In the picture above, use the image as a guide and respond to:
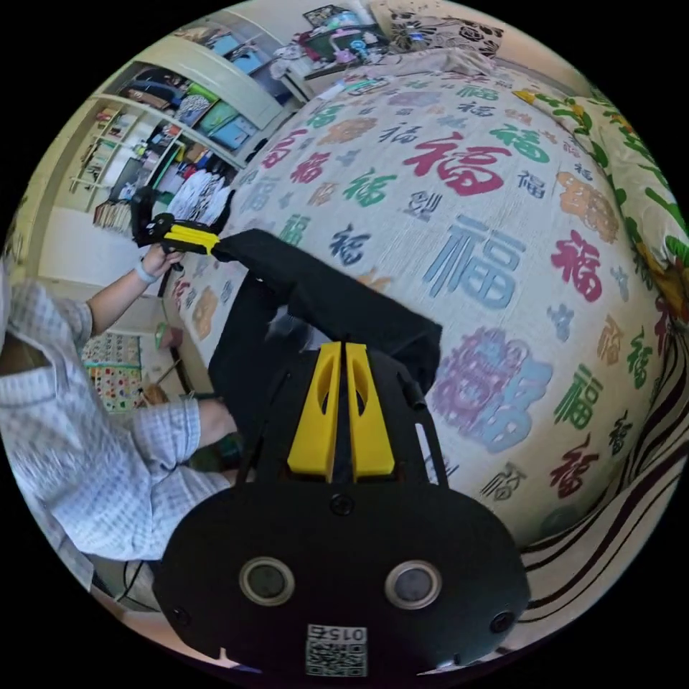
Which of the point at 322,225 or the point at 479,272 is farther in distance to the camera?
the point at 322,225

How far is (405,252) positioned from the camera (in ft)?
0.929

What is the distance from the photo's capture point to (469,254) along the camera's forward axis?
24.2 centimetres

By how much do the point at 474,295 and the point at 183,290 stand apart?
0.939m

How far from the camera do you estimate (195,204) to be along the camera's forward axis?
0.435 m

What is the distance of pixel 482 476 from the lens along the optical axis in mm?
221

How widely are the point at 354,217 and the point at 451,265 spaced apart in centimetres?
19.3

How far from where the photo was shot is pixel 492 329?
0.229m

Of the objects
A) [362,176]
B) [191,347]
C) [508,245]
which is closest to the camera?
[508,245]

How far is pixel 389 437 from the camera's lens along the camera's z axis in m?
0.067

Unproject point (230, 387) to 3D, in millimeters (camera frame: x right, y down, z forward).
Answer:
(-282, 96, 457)

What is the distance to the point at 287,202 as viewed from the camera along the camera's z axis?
413 mm

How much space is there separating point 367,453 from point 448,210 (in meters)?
0.356

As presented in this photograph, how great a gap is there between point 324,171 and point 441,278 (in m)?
0.389

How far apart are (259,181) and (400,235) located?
0.546m

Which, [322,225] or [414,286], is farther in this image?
[322,225]

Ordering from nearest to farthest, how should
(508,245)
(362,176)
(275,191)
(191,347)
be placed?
(508,245) < (362,176) < (275,191) < (191,347)

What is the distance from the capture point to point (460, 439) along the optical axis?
239 millimetres

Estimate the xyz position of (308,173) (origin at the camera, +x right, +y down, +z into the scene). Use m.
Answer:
(-0.088, -0.444, 0.394)

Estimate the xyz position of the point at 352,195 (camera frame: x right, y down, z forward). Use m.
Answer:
(0.018, -0.299, 0.329)

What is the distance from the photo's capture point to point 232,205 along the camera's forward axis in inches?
21.11

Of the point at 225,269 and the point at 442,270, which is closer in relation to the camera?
the point at 442,270

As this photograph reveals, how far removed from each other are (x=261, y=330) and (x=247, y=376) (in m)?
0.111
